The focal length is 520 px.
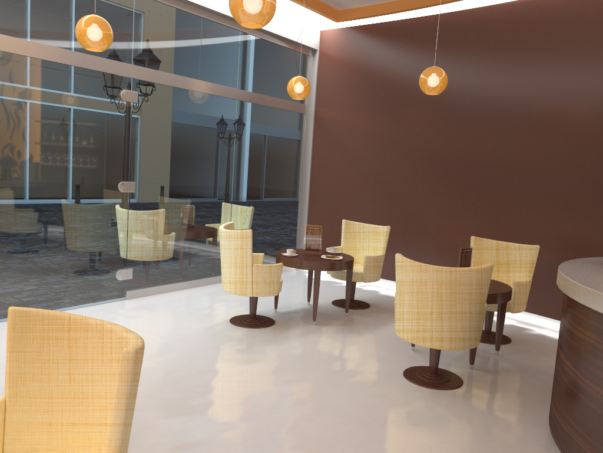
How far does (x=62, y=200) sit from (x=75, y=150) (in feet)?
1.75

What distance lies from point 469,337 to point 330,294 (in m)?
3.17

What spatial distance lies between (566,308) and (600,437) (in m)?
0.78

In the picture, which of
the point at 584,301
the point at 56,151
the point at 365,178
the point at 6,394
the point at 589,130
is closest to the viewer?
the point at 6,394

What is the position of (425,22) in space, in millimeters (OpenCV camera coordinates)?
(1687, -2769, 7107)

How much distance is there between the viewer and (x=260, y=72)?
7358 mm

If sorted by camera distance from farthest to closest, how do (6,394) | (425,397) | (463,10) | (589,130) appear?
(463,10)
(589,130)
(425,397)
(6,394)

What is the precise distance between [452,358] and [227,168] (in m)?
3.86

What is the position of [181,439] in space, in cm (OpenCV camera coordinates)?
(-71, 125, 308)

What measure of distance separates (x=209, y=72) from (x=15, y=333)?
17.0ft

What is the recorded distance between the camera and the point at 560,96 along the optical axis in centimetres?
591

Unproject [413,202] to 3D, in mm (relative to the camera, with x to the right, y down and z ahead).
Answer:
(1568, -335, 7339)

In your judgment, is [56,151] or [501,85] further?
[501,85]

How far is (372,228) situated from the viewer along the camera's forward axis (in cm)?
664

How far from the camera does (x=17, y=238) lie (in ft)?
16.4

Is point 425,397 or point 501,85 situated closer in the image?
point 425,397

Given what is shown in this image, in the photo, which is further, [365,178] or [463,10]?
[365,178]

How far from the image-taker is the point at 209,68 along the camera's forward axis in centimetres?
662

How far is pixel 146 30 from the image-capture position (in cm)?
583

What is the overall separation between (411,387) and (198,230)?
3705 millimetres

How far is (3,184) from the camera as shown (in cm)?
483

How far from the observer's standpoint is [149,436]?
3.08 m

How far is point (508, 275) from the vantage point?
5618 millimetres
